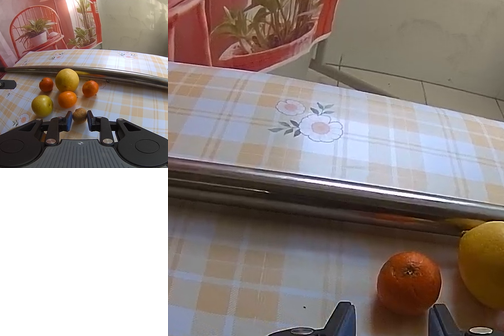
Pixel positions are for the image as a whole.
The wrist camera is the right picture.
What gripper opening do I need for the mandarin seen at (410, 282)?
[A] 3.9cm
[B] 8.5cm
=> A
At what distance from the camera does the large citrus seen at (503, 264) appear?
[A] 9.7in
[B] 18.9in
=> A
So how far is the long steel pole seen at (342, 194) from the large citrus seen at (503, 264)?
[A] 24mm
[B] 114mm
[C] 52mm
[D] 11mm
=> B
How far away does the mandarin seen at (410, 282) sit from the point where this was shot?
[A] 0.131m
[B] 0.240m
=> B
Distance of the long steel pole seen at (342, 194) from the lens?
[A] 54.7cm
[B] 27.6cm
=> B
